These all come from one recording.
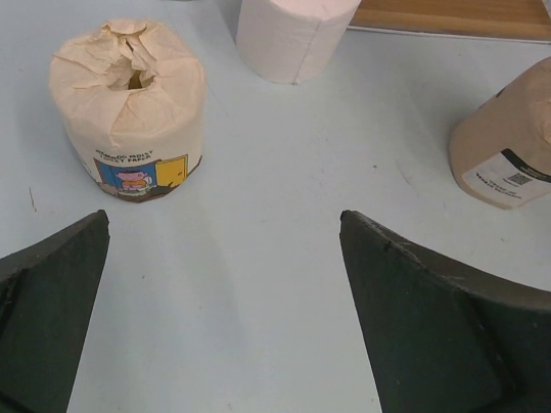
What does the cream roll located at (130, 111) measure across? 111 millimeters
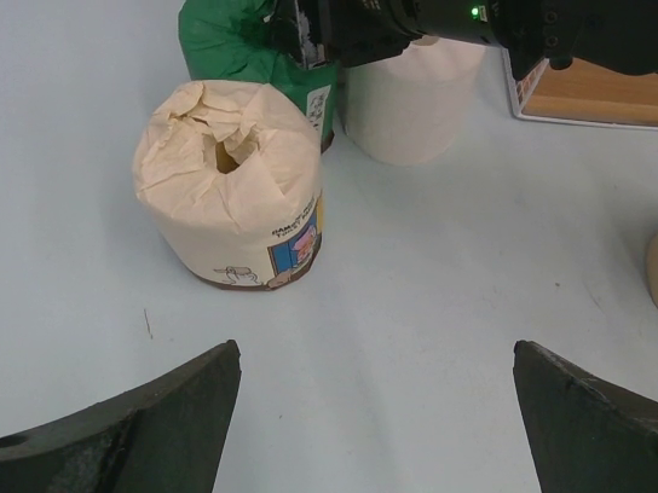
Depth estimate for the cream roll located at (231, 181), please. 274 millimeters
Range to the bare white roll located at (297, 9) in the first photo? 355 millimeters
